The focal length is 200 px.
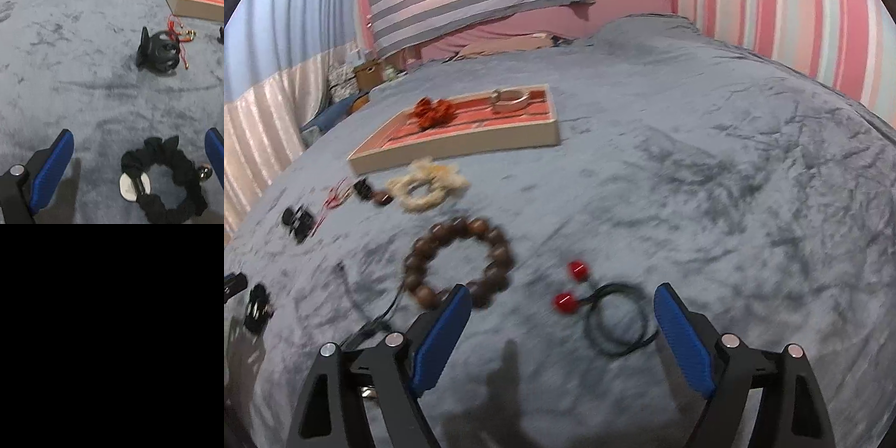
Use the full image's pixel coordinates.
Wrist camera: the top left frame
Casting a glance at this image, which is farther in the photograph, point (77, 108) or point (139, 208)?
point (77, 108)

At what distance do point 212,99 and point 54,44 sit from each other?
20.3 cm

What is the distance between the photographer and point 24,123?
17.2 cm

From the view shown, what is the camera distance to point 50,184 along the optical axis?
8.6 cm

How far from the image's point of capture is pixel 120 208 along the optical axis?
0.444 feet

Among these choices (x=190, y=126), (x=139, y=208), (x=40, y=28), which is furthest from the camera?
(x=40, y=28)

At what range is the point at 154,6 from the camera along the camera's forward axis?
311 millimetres

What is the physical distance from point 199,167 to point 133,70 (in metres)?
0.126

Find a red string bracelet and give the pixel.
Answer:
(181, 33)

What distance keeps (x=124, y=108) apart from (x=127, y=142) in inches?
1.41

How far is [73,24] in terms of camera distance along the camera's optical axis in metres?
0.270

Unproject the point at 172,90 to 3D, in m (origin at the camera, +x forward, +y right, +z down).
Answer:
(0.202, 0.063, -0.022)

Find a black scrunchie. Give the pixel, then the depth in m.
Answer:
[165, 181], 0.146 m

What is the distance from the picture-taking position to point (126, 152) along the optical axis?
0.162 meters

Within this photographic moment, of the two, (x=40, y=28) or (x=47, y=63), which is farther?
(x=40, y=28)

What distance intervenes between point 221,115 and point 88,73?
0.487 ft

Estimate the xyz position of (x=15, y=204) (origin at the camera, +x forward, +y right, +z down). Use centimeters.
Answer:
(6.4, -3.7, 3.6)

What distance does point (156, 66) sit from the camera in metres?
0.214

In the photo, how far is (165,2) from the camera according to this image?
32.5cm
